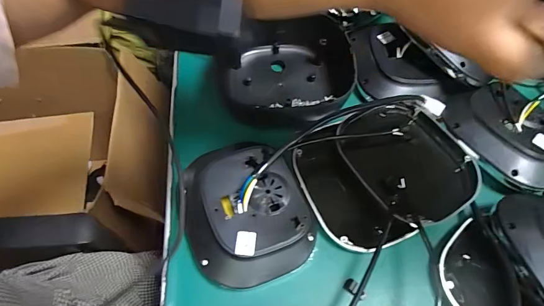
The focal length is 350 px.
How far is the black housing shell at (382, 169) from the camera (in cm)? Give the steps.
Endpoints: (314, 214), (457, 143)
True size ≈ 16.7 cm
Apparent size = √((457 - 314)² + (214 - 143)²) = 160 px
Distance = focal length × true size / apparent size = 350 × 16.7 / 160 = 36.5 cm
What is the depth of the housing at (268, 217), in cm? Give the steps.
Endpoints: (249, 142), (249, 288)
True size ≈ 13.8 cm
Apparent size = 288 - 142 = 146 px
Distance = focal length × true size / apparent size = 350 × 13.8 / 146 = 33.1 cm
